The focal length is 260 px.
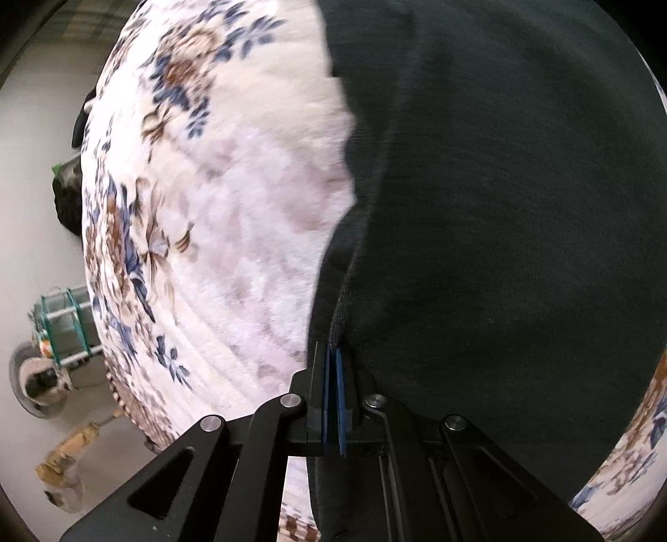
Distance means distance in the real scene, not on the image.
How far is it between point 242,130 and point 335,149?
0.083m

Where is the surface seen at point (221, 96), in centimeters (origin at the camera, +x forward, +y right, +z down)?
(16.7, -9.7, -15.9)

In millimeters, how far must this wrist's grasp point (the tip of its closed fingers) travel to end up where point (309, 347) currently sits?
40

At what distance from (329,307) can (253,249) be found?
0.071 m

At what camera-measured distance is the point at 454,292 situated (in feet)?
0.387

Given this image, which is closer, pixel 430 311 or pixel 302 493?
pixel 430 311

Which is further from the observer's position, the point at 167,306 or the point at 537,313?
the point at 167,306

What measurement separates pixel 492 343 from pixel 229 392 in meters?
0.227

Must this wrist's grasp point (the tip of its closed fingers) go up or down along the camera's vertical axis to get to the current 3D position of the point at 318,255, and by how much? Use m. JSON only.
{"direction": "up", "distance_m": 0.051}

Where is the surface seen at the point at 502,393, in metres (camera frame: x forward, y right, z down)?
(0.114, 0.097, 0.065)

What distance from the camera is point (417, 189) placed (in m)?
0.115

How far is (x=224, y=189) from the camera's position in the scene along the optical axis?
179 mm

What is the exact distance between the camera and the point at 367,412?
0.074 meters

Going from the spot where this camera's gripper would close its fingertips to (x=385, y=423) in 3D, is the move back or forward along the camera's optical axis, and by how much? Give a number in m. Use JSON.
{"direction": "back", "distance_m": 0.064}

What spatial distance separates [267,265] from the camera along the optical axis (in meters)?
0.174

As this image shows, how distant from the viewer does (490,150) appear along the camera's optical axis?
0.322ft

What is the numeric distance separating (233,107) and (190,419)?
0.368 m

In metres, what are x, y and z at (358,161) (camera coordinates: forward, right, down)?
(0.132, 0.014, -0.065)

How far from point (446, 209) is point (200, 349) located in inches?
9.50

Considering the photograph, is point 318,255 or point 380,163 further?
point 318,255

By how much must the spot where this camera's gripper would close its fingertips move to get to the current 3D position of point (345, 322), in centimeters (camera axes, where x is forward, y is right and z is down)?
(0.7, 0.5, -1.4)

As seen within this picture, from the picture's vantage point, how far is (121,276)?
0.965ft

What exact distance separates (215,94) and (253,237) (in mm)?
145

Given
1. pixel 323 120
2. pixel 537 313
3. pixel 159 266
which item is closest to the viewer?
pixel 537 313

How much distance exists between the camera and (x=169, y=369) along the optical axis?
27.1 centimetres

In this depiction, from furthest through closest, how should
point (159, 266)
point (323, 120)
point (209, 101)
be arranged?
point (159, 266)
point (209, 101)
point (323, 120)

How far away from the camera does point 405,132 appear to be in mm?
112
